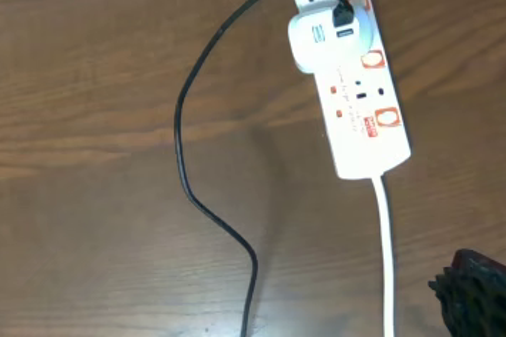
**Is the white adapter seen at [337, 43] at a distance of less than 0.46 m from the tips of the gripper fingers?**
Yep.

